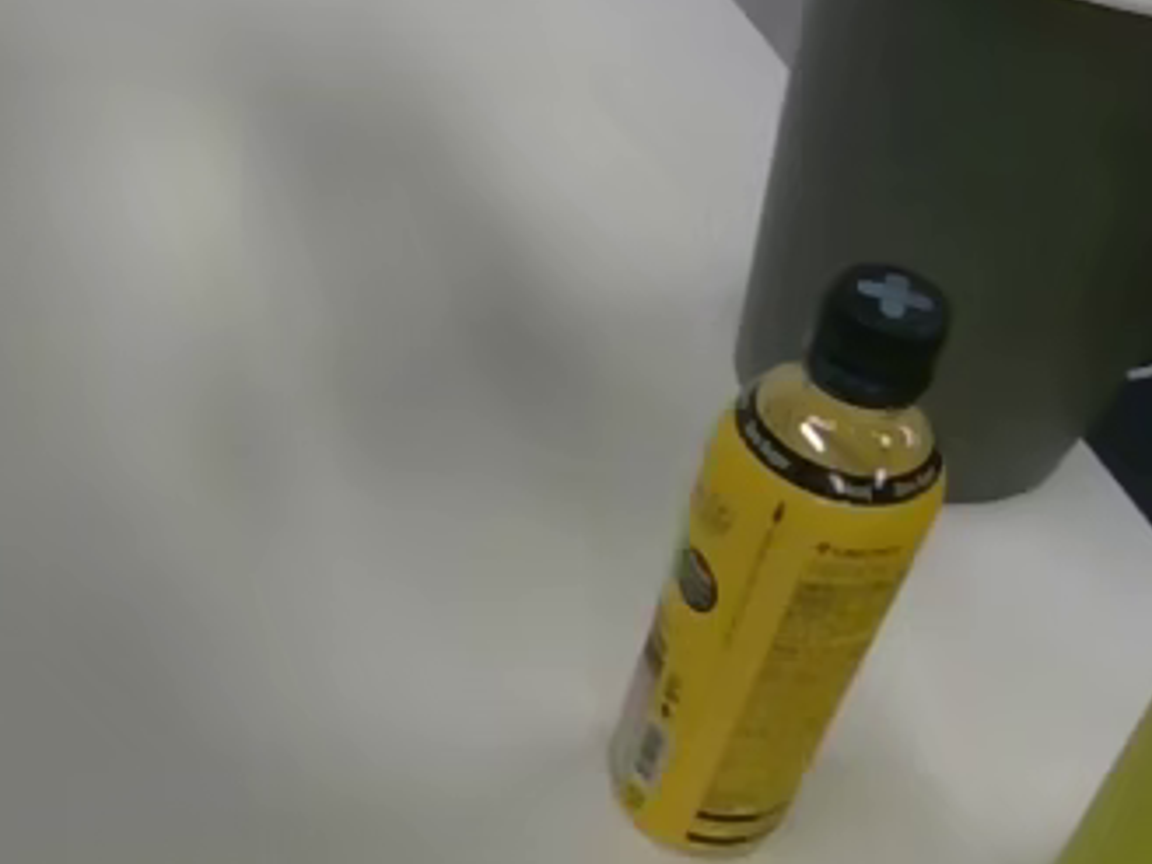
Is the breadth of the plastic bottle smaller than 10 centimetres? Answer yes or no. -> Yes.
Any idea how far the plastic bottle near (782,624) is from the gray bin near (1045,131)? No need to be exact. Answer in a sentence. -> It's about 21 centimetres.
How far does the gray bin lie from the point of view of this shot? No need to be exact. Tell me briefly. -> Somewhere near 45 centimetres.
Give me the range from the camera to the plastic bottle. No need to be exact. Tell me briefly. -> Looks like 37 centimetres.
